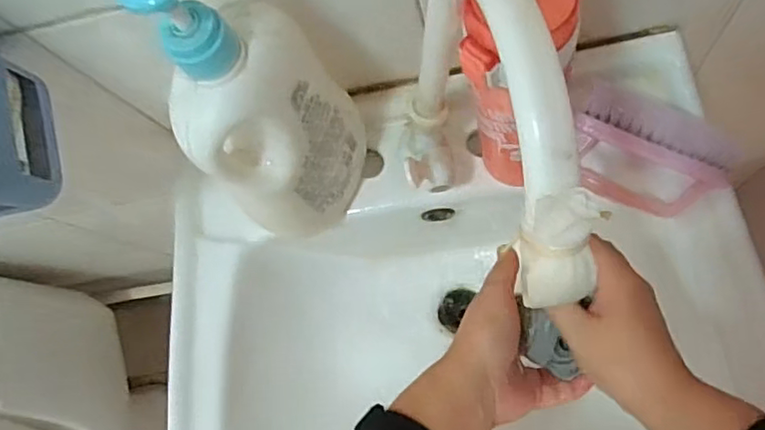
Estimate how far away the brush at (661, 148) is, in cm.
47.5
